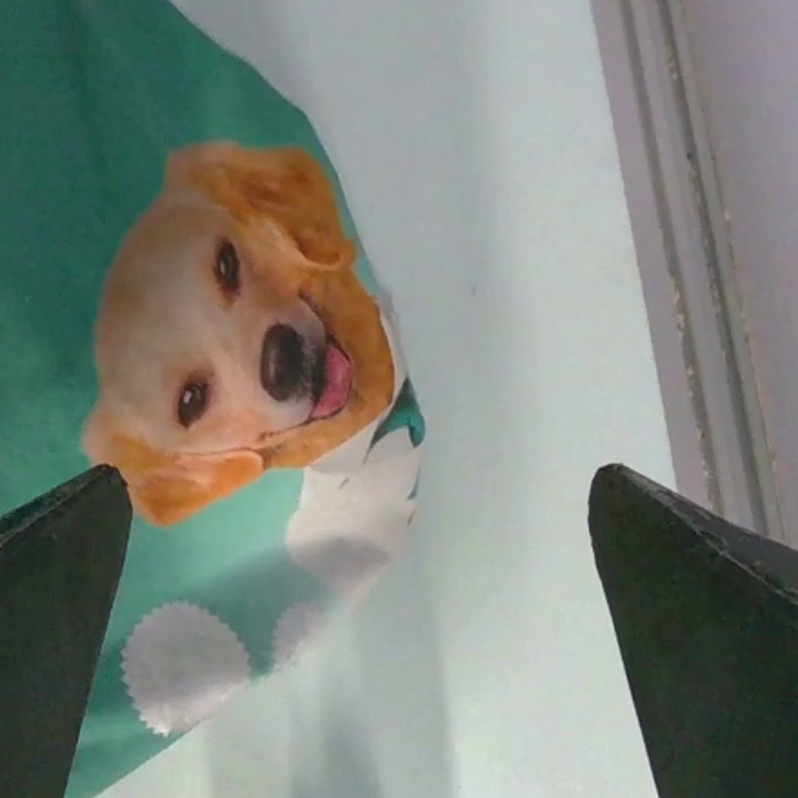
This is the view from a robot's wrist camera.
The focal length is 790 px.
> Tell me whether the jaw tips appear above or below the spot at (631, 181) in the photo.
Below.
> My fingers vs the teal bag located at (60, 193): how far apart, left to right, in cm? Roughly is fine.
6 centimeters left.
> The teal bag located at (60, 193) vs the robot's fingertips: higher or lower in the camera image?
Higher.
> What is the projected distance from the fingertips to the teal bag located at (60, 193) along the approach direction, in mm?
60 millimeters.
